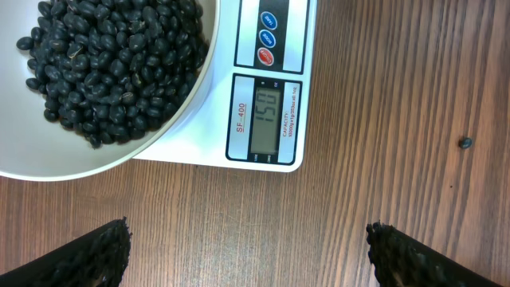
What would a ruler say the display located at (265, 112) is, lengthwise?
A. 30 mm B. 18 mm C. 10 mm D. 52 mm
D. 52 mm
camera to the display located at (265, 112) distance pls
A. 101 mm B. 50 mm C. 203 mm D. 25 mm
C. 203 mm
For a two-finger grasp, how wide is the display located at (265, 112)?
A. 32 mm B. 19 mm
B. 19 mm
